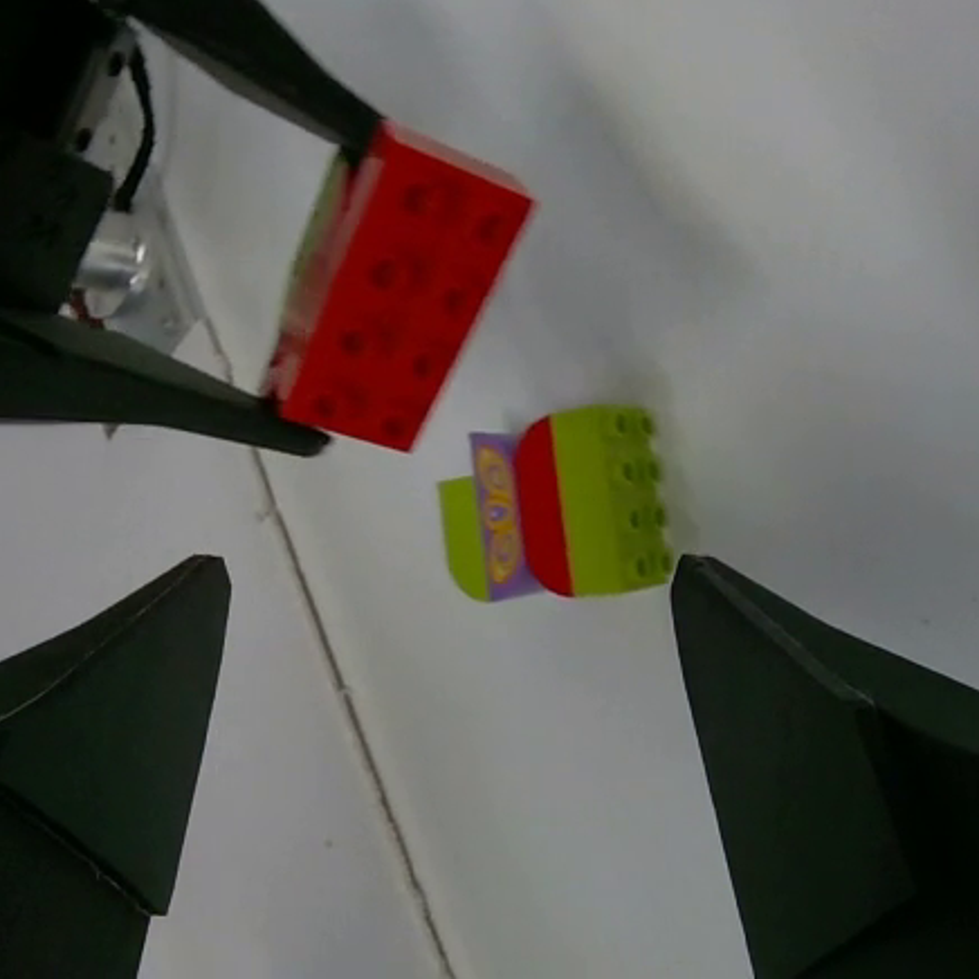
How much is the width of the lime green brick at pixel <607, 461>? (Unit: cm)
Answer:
3.5 centimetres
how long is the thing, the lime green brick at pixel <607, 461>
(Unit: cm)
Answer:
6.2 centimetres
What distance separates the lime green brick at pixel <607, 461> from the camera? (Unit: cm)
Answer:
29.5 centimetres
